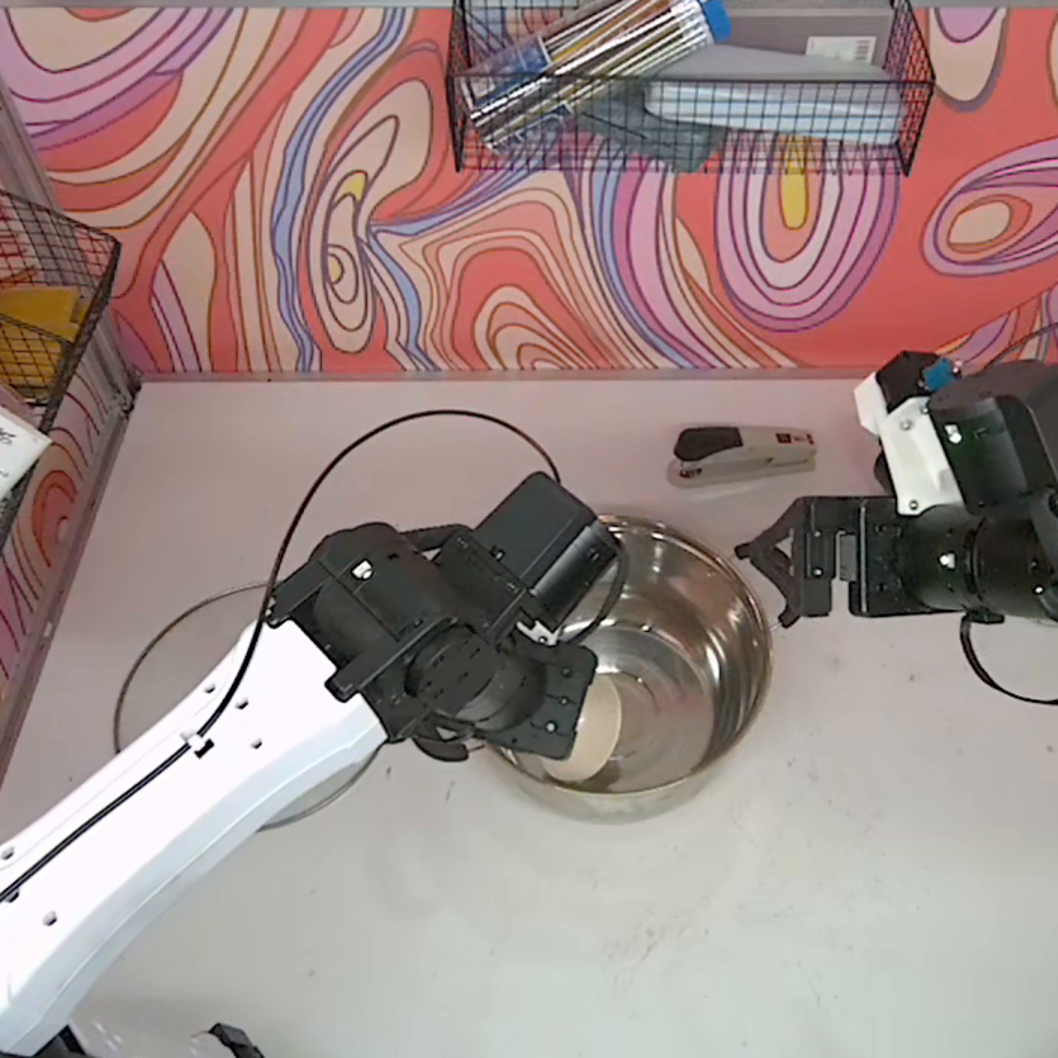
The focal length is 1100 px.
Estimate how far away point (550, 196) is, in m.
1.102
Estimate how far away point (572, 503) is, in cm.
52.9
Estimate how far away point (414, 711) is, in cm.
47.0
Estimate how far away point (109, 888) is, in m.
0.405
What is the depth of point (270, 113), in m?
1.025
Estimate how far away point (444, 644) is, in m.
0.463
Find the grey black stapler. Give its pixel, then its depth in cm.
(702, 455), 110.3 cm
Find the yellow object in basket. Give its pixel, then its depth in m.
(24, 334), 0.790 m
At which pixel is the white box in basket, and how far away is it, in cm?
(808, 68), 90.0 cm
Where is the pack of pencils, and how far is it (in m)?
(679, 11), 0.791 m
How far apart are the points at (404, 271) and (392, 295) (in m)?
0.035
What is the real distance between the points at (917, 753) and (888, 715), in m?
0.041
